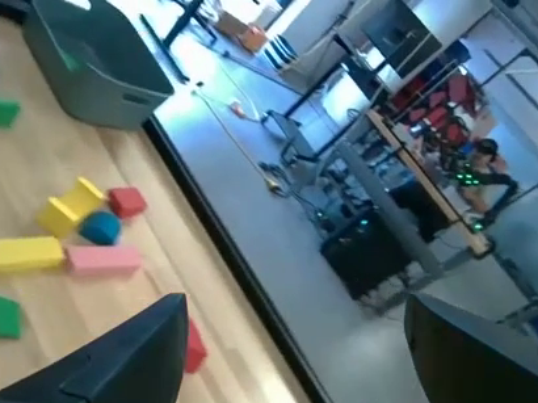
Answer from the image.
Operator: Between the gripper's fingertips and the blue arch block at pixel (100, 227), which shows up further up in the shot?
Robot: The blue arch block at pixel (100, 227)
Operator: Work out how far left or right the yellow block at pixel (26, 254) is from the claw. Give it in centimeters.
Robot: Left: 20.5 centimeters
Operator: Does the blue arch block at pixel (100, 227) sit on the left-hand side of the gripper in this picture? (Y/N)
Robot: Y
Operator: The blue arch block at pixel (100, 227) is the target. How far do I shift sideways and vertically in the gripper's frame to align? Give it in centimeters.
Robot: Left: 17.1 centimeters, then down: 8.5 centimeters
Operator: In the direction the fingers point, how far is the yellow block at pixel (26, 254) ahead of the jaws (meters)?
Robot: Roughly 0.229 meters
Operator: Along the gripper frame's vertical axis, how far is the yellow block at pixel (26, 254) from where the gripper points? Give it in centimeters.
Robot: Down: 8.1 centimeters
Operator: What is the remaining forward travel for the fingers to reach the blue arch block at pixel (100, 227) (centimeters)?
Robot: Roughly 30.4 centimeters
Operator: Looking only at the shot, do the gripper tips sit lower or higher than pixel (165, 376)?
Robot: Higher
